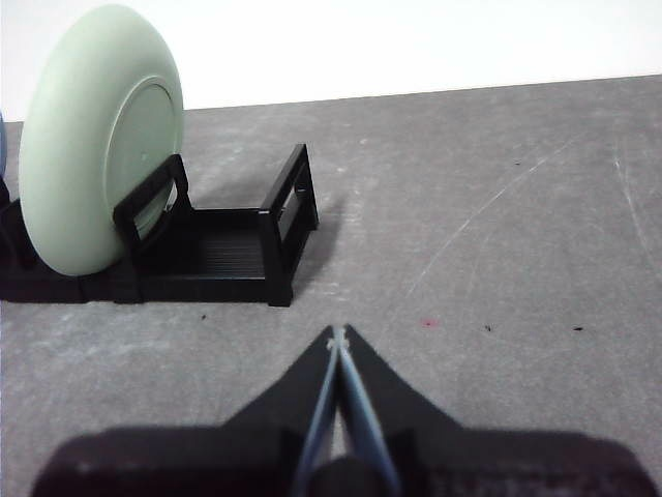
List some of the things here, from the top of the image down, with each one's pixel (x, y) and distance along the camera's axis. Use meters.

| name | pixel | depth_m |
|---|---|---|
| light green plate | [106, 111] | 0.287 |
| black dish rack | [191, 254] | 0.403 |

